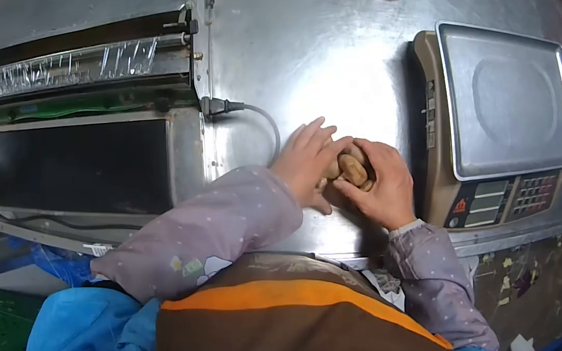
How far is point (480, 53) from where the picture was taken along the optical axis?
418 mm

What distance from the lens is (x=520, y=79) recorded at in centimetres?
42.0

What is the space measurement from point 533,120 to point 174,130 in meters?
0.579

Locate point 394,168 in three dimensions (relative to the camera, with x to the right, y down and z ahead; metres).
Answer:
(0.156, -0.008, 0.425)

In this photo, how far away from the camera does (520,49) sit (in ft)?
1.373

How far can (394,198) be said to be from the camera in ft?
1.355

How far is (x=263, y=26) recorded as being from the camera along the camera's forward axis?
20.13 inches

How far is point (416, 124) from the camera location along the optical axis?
1.660 feet

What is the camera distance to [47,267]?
3.085 feet

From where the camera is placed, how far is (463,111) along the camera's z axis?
41.5 centimetres

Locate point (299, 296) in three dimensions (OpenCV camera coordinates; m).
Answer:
(0.014, 0.094, 0.234)

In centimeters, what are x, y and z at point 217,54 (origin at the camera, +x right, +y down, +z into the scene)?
(-11.0, -20.6, 51.3)

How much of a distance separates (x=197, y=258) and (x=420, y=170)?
38.8 centimetres

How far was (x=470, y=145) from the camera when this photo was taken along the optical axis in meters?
0.416
